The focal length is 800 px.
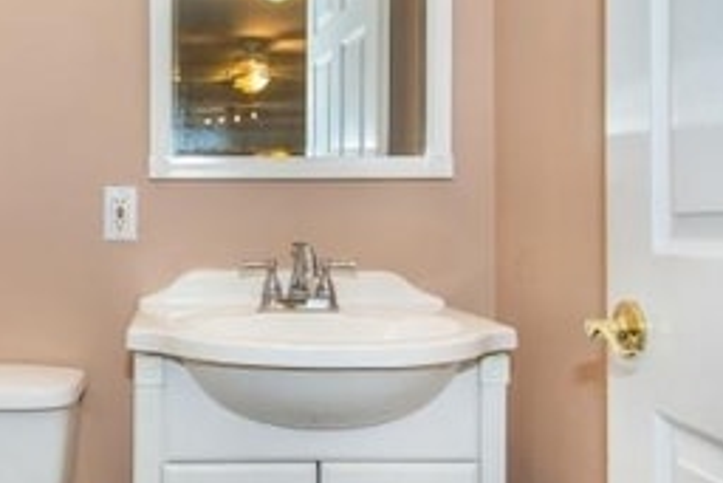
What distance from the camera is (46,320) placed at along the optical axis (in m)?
1.56

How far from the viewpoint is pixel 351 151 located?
1.72 metres

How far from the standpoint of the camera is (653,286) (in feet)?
2.96

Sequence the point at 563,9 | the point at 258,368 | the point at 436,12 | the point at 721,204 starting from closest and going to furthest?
the point at 721,204, the point at 258,368, the point at 563,9, the point at 436,12

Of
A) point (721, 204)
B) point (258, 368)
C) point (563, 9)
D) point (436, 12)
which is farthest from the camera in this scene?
point (436, 12)

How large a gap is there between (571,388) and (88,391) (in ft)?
2.97

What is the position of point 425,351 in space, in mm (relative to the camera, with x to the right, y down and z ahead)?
(79, 160, 1220)

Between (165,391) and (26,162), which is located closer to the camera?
(165,391)

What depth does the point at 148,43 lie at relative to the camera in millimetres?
1618

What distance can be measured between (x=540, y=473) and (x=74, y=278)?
0.97 meters

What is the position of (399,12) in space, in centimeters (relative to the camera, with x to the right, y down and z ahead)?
(6, -47, 176)

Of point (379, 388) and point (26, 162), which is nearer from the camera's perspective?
point (379, 388)

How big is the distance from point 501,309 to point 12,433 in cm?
101

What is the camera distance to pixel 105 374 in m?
1.59

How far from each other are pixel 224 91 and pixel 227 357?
2.27 ft

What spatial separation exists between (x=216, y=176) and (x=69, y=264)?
1.17 ft

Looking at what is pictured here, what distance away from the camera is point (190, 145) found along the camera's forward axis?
1.64 m

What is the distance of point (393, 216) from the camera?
175 cm

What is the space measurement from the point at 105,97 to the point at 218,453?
30.9 inches

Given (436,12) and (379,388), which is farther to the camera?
(436,12)

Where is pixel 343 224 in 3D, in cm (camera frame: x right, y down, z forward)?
(-5, -3, 172)

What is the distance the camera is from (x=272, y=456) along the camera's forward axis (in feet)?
4.19

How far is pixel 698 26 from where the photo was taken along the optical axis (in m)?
0.84
